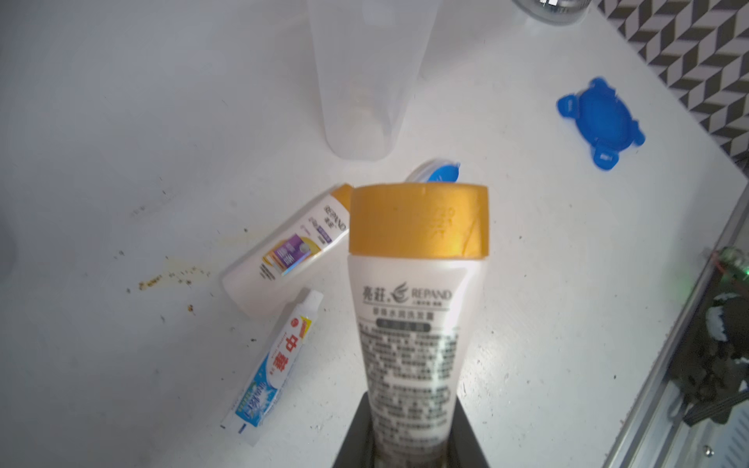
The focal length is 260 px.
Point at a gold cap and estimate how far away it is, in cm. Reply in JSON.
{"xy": [409, 220], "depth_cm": 6.7}
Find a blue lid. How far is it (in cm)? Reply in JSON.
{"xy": [607, 125], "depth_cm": 33.0}
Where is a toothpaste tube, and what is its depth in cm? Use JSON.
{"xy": [256, 400], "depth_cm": 18.5}
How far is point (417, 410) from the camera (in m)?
0.073
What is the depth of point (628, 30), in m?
0.449
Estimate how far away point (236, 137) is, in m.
0.230
